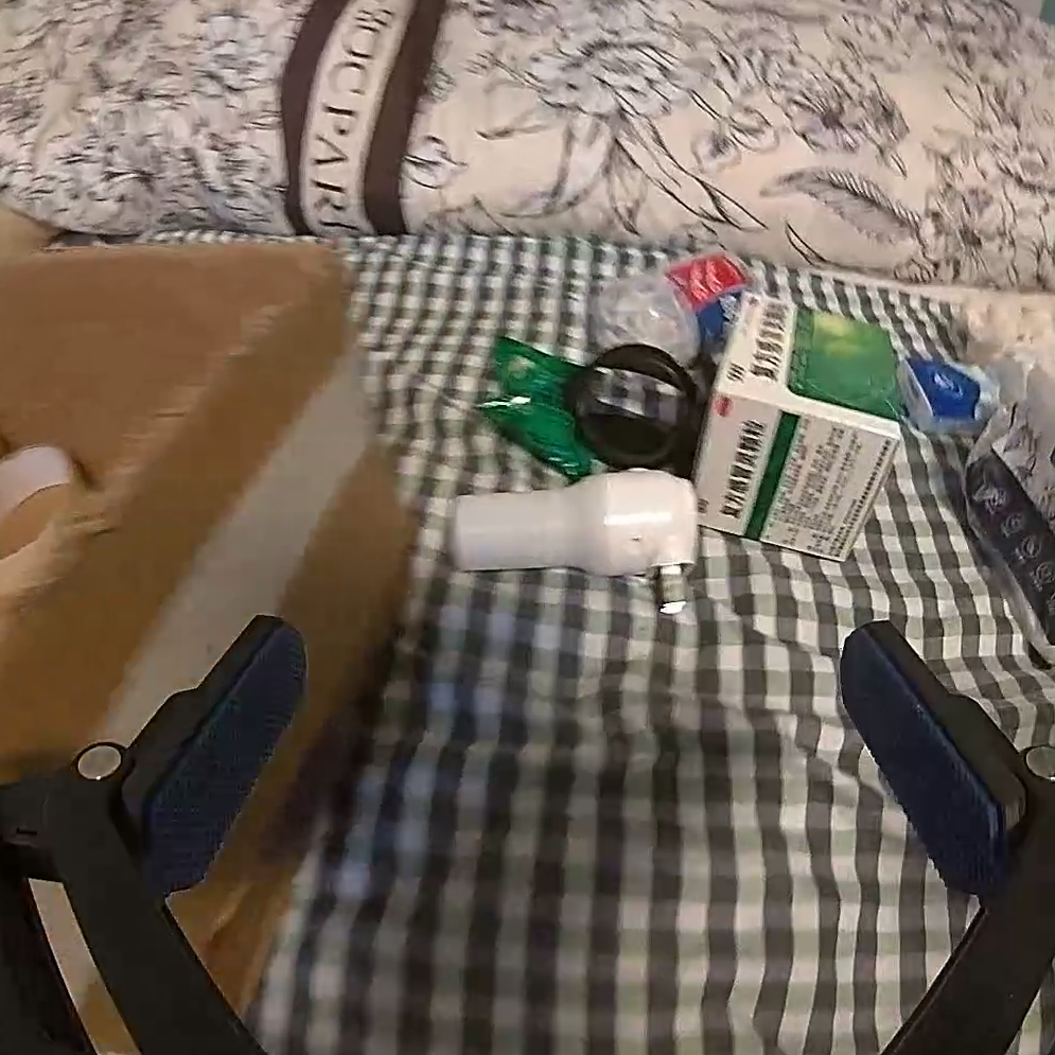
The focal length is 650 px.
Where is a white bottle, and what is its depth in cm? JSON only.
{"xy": [576, 523], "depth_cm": 25.4}
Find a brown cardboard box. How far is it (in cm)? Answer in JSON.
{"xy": [99, 454], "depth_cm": 25.6}
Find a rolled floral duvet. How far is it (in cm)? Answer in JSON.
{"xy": [556, 73], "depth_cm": 44.8}
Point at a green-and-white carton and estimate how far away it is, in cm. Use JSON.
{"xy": [794, 434], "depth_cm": 24.2}
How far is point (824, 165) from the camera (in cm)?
43.5
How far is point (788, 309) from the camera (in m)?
0.294
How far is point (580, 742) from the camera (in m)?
0.213
